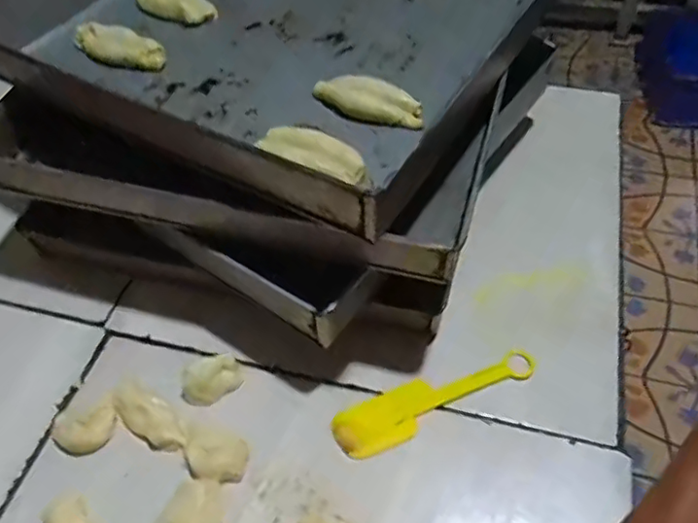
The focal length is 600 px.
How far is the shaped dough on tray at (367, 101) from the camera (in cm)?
53.4
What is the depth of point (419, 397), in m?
0.53
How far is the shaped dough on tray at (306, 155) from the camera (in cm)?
50.1
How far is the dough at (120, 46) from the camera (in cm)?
60.8
